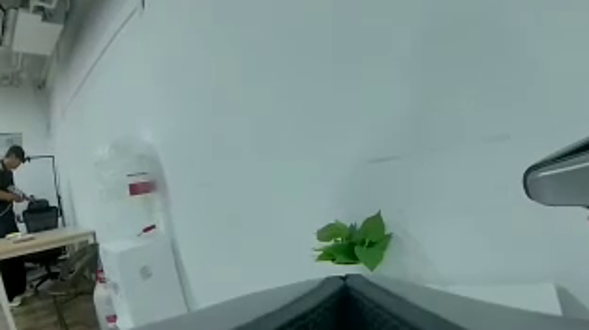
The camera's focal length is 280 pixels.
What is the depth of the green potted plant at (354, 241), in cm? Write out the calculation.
Real size ≈ 16.8 cm
Edge pixels: (317, 241), (391, 241)
Size in the image = 391 - 317 = 74 px
Depth = focal length * real size / size in the image = 280 * 16.8 / 74 = 63.6 cm
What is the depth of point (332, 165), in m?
0.743
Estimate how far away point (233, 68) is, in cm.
93.6
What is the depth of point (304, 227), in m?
0.798
